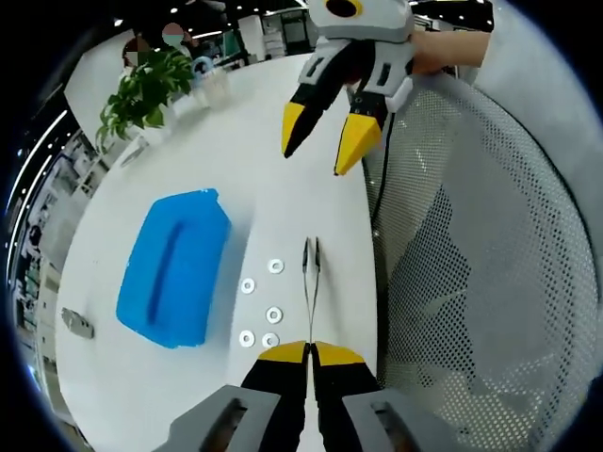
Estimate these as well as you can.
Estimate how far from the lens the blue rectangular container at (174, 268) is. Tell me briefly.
The z-distance from the camera to the blue rectangular container at (174, 268) is 21.3 centimeters.
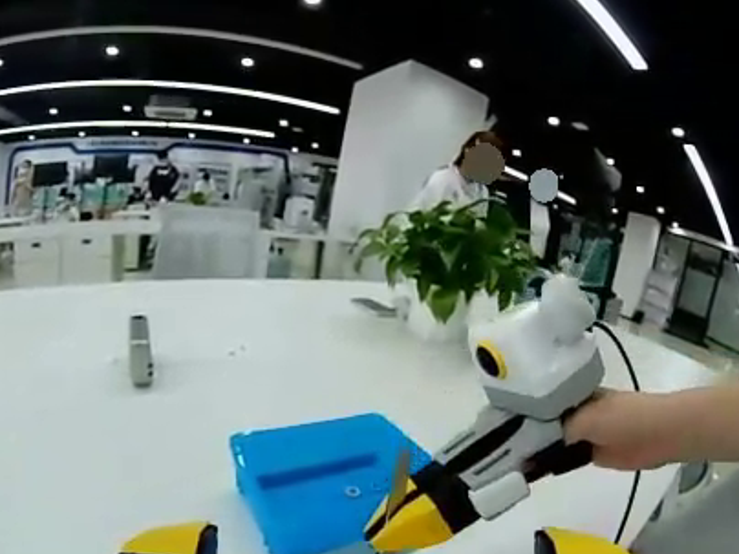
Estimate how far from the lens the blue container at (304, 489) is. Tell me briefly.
The z-distance from the camera to the blue container at (304, 489) is 32.1 centimeters.
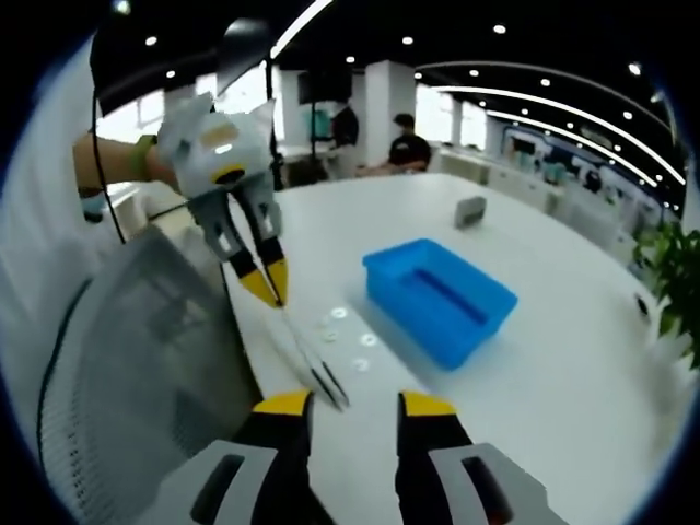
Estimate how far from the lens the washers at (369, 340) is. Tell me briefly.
The z-distance from the camera to the washers at (369, 340) is 24.8 centimeters.
